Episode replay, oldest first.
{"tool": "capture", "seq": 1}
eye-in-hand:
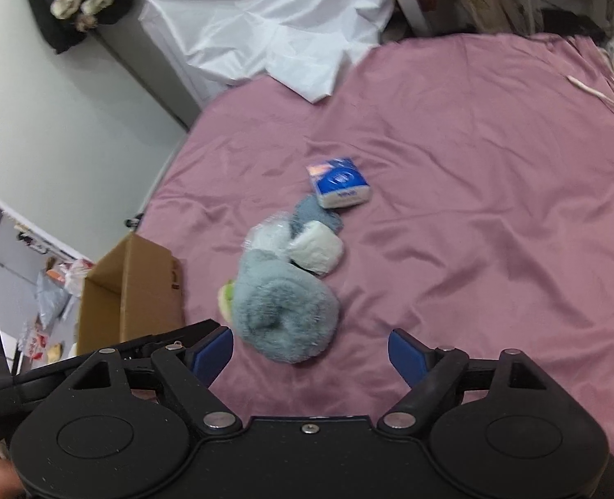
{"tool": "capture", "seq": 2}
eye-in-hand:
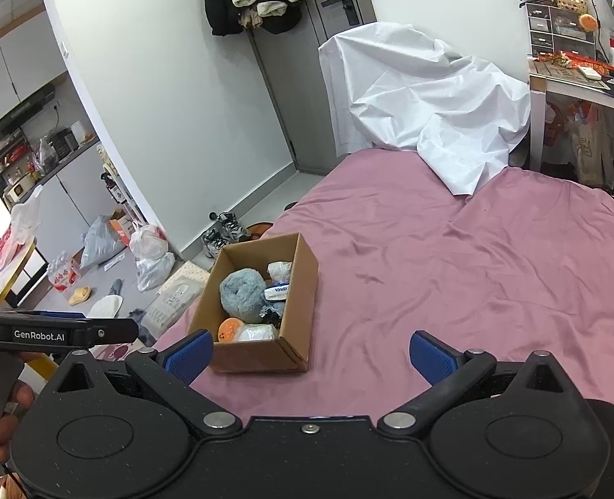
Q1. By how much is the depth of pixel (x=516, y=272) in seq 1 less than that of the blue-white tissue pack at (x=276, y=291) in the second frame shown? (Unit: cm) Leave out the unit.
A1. 24.4

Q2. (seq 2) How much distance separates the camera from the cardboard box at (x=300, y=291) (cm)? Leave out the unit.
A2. 42.9

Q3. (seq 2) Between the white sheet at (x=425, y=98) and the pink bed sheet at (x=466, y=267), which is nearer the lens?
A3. pink bed sheet

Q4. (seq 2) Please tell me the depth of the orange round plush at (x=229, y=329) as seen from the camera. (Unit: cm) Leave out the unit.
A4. 45.7

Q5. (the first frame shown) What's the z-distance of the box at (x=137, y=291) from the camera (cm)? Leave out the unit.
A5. 32.3

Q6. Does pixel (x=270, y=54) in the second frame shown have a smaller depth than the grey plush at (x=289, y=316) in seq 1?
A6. No

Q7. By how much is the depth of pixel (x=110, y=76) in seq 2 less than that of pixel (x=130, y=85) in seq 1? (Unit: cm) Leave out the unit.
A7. 29.0

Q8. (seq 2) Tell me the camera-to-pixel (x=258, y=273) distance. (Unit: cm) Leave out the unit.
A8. 49.8

